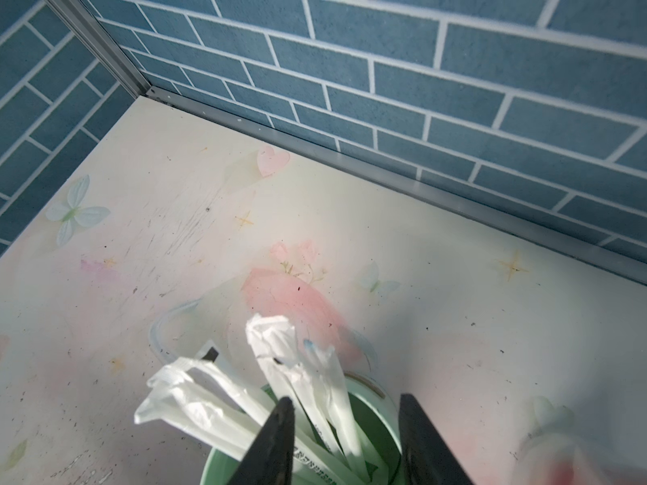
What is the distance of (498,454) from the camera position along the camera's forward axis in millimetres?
230

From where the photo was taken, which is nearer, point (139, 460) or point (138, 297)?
point (139, 460)

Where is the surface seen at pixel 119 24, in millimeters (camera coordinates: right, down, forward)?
(-303, -304, 437)

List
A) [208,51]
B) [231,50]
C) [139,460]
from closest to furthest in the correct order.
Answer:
[139,460], [231,50], [208,51]

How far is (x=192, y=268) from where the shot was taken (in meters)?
0.370

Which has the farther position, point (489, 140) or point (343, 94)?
point (343, 94)

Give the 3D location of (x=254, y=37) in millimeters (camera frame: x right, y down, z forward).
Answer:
(-75, -211, 313)

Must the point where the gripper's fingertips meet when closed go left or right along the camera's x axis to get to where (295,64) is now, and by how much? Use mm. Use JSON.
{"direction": "left", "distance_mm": 36}

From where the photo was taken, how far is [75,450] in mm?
310

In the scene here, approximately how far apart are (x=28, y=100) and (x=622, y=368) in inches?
32.45

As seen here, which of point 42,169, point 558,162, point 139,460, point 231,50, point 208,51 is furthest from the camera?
point 42,169

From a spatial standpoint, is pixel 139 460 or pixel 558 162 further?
pixel 139 460

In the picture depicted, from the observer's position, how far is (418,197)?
0.351m

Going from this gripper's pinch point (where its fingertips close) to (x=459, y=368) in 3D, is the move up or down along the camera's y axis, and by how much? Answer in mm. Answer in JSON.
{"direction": "down", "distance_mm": 64}

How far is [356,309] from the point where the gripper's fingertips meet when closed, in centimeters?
21.7

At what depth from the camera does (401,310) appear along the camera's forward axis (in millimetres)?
296

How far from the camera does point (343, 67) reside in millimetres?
282

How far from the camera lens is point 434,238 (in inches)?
12.52

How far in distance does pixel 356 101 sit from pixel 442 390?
11.77 inches

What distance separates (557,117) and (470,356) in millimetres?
211

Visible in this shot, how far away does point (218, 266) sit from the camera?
1.194ft

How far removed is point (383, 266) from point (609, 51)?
9.22 inches

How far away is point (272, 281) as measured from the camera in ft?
1.117

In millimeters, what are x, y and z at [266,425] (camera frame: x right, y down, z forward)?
(-16, 50, 79)

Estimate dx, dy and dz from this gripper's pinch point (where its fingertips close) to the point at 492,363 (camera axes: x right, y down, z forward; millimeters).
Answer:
(162, 59, 164)

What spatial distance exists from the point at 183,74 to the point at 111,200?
219mm

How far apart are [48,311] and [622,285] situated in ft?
2.265
